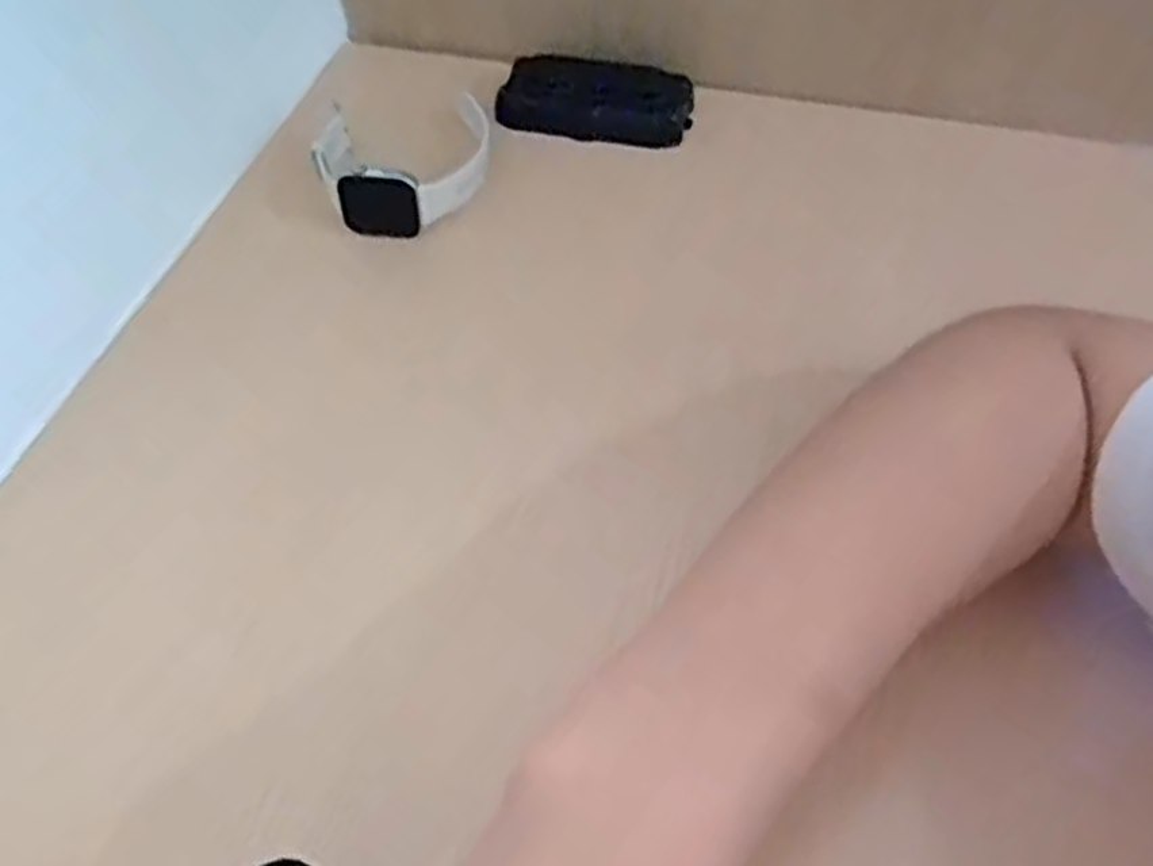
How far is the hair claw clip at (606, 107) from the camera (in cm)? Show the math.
Endpoints: (498, 89), (692, 112)
Real span: about 11.2 cm
Span in pixels = sqrt((692 - 498)^2 + (112 - 89)^2) = 195 px
Focal length: about 930 px
Depth = focal length * real span / span in pixels = 930 * 11.2 / 195 = 53.4 cm
